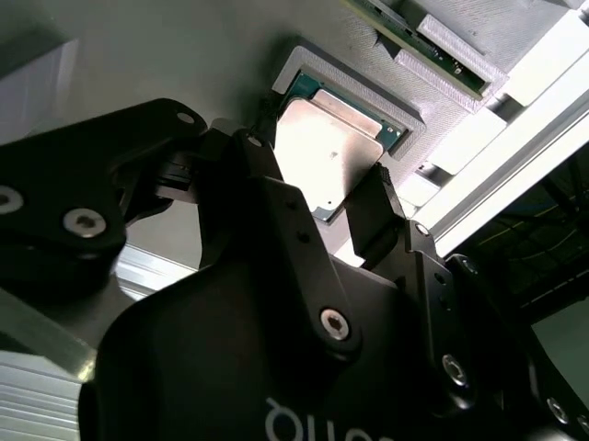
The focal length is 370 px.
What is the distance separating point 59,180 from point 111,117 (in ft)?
0.096

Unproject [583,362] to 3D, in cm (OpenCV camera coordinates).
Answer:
(79.6, 39.3, 98.8)

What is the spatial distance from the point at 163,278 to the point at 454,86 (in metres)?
0.189

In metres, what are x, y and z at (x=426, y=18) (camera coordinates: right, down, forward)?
(0.038, -0.057, 0.103)

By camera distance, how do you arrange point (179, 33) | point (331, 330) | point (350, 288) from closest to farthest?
point (331, 330) → point (350, 288) → point (179, 33)

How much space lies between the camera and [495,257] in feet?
4.485

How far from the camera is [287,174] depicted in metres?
0.153

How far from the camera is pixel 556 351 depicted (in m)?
1.047

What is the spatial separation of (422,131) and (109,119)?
0.107m

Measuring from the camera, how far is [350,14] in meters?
0.123

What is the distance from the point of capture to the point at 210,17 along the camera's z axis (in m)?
0.124

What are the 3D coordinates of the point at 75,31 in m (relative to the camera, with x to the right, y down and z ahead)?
(-0.076, -0.066, 0.127)

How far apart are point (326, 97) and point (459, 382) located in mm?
98

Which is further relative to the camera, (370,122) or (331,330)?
(370,122)

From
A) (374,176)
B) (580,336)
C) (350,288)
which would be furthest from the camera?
(580,336)

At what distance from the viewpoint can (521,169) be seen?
0.170m

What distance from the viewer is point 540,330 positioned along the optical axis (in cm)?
109.2

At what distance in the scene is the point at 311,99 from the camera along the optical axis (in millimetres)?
131

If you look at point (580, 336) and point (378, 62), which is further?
point (580, 336)

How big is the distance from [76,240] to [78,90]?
0.108 meters

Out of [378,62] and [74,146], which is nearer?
[74,146]

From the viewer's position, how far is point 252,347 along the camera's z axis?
66 mm

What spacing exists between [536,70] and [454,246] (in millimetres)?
96
